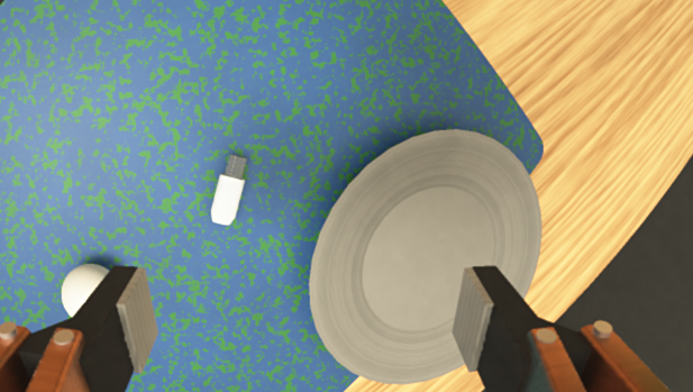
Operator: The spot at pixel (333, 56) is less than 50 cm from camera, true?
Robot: Yes.
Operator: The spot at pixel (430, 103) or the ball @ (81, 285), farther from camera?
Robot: Farther: the spot at pixel (430, 103)
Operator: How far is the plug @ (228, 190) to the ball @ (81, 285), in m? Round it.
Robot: The distance is about 0.12 m.
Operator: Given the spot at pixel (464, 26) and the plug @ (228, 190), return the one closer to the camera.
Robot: The plug @ (228, 190) is the nearer one.
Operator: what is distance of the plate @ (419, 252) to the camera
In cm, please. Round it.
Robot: Depth: 38 cm.
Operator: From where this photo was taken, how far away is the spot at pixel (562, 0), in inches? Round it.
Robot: The spot at pixel (562, 0) sits about 15 in away.
